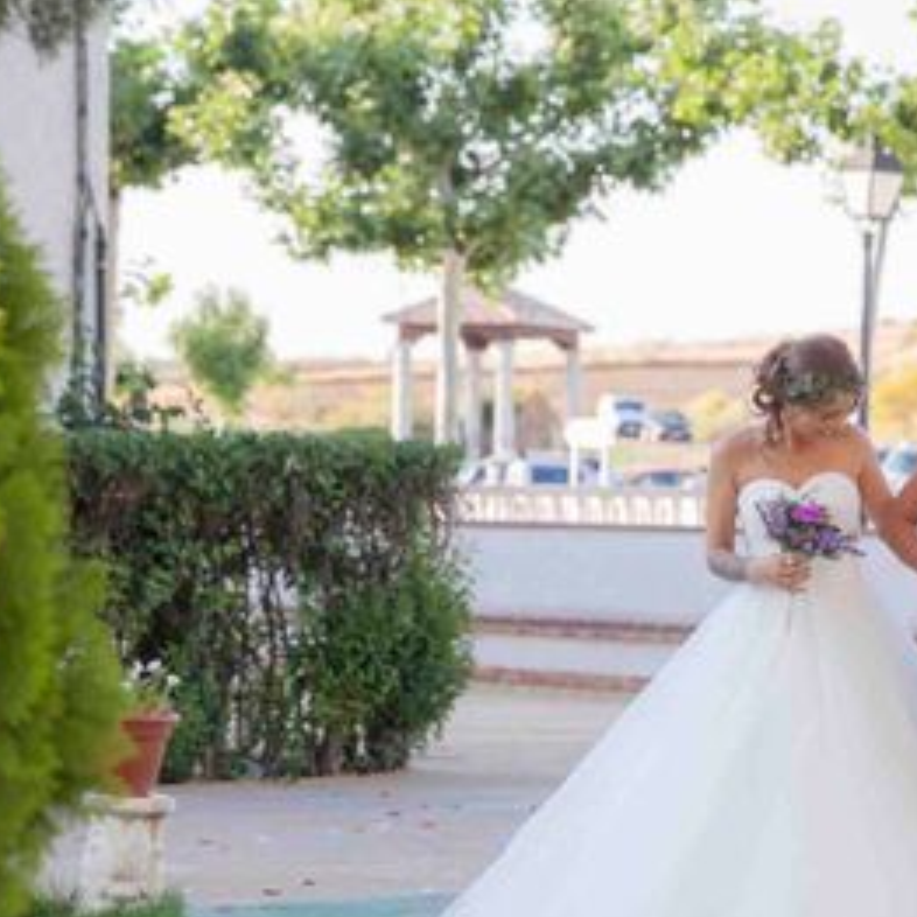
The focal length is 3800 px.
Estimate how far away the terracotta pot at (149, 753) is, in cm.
1177.3
